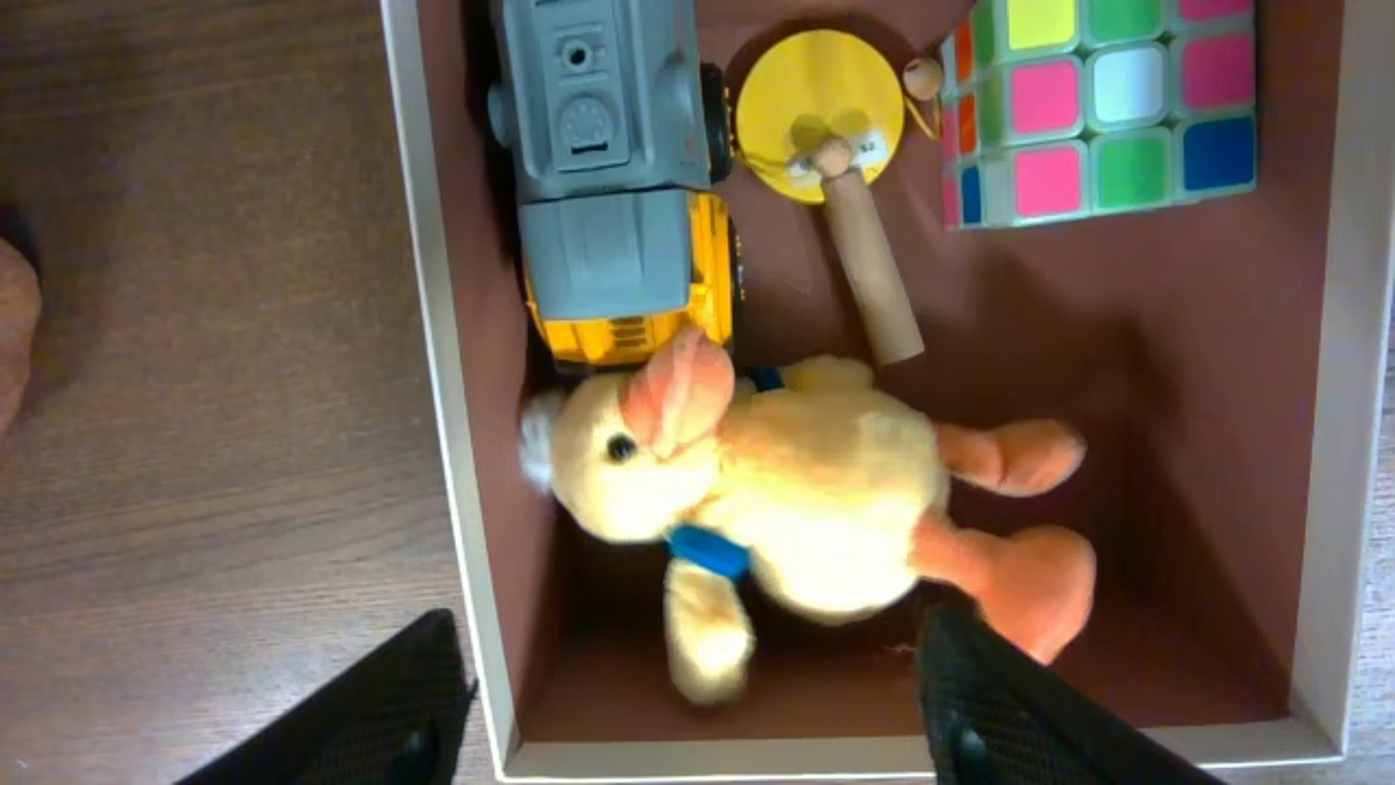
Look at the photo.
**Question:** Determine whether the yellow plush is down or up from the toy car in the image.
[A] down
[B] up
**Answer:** [A]

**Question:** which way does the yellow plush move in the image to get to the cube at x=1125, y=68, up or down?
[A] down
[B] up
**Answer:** [B]

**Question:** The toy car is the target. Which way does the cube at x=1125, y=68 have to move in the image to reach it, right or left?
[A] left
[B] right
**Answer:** [A]

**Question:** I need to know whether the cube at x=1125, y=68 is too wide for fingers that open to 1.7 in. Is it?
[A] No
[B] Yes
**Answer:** [A]

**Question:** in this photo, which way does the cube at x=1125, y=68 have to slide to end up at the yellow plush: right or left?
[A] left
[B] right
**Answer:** [A]

